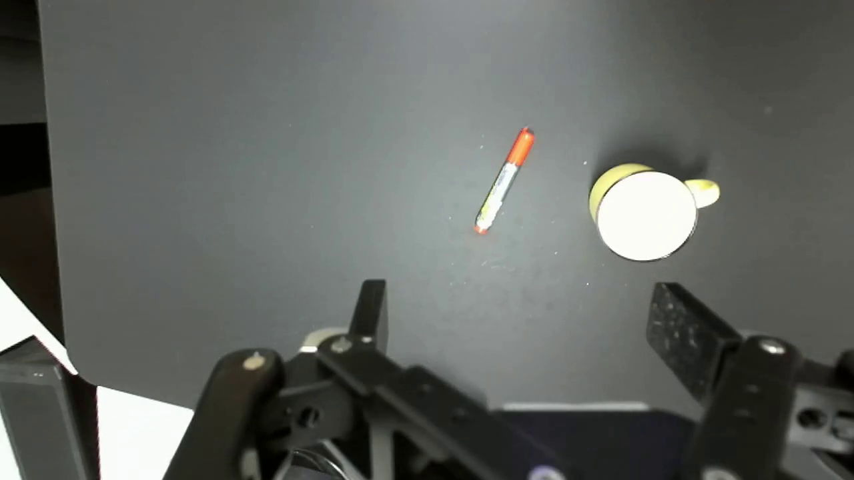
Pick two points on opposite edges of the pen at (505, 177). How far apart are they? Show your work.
Actual size ≈ 13.6 cm
Edges: (477, 232), (530, 130)
Apparent size = √((530 - 477)² + (232 - 130)²) = 115 px
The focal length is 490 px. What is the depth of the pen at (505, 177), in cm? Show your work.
Distance = focal length × actual size / apparent size = 490 × 13.6 / 115 = 57.9 cm
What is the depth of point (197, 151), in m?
0.638
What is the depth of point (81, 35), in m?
0.614
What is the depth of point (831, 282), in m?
0.573
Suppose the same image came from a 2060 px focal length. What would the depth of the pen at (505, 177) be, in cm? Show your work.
Distance = focal length × actual size / apparent size = 2060 × 13.6 / 115 = 243.6 cm
